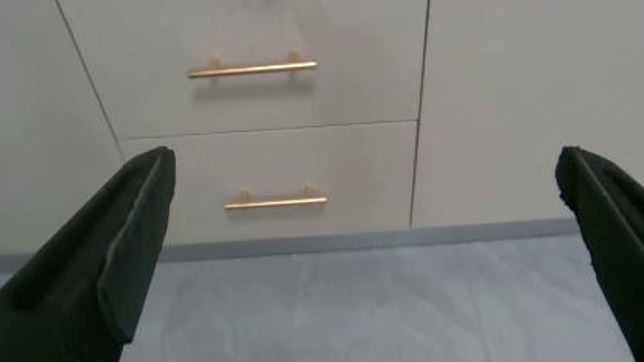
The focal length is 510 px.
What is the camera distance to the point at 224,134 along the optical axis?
26.97 inches

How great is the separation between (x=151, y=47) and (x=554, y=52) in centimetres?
48.7

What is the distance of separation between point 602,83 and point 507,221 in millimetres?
290

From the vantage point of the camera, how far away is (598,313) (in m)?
0.763

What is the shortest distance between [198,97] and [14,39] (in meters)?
0.207

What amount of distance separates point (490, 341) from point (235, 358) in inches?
14.96

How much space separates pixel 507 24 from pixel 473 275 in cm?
40.7

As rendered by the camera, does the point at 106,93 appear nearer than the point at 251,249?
Yes

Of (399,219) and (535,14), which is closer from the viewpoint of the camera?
(535,14)

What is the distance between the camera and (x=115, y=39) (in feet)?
1.879

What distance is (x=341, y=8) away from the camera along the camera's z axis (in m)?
0.564

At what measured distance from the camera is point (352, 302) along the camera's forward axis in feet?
2.641

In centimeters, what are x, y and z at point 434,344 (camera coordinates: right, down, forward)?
(16.9, 24.2, 75.8)

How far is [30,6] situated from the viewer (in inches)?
21.19

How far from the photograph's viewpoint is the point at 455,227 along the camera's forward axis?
87.0 centimetres

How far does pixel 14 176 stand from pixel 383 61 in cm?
53.8

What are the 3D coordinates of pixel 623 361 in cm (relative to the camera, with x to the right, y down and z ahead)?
(43.2, 25.9, 72.0)

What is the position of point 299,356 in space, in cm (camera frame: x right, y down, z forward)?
(-3.2, 26.1, 76.3)

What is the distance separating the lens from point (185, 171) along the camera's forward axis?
73.0cm

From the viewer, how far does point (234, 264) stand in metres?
0.867

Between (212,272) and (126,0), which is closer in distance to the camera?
(126,0)
